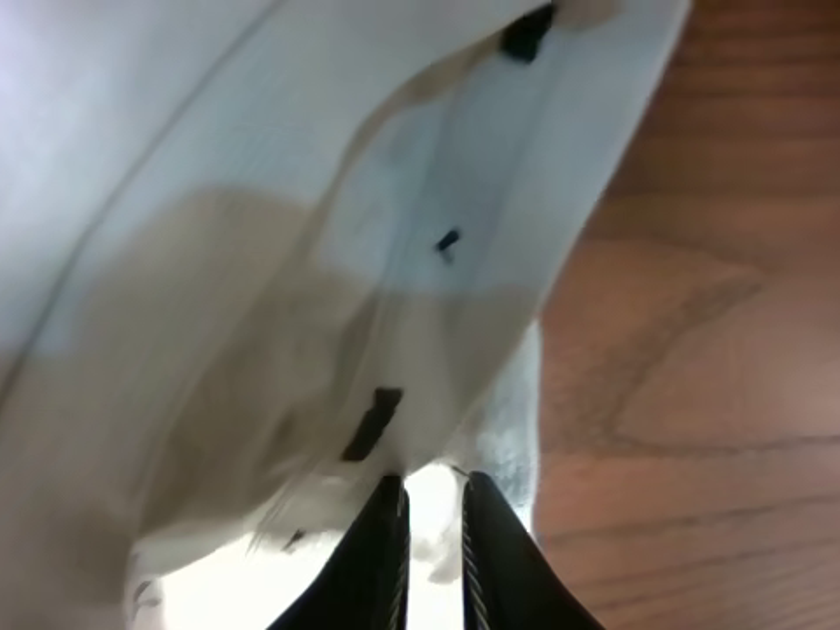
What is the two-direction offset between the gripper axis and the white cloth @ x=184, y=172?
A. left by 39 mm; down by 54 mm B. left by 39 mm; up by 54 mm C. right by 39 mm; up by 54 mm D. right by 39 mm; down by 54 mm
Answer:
B.
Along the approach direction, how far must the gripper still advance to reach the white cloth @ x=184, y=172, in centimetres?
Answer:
1.8 cm.
